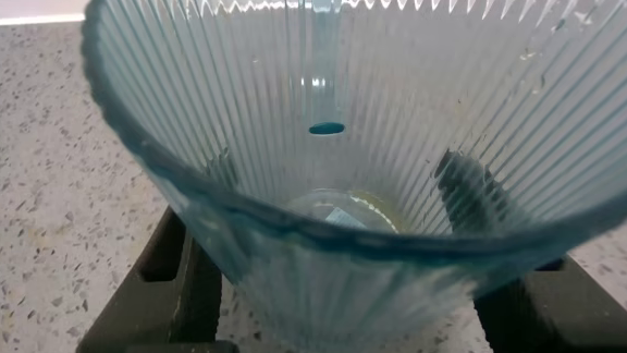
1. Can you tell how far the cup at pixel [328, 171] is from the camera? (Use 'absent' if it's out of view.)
about 14.7 centimeters
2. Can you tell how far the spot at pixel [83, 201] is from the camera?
about 16.5 centimeters
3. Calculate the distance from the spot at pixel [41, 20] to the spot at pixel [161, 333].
about 26.8 centimeters
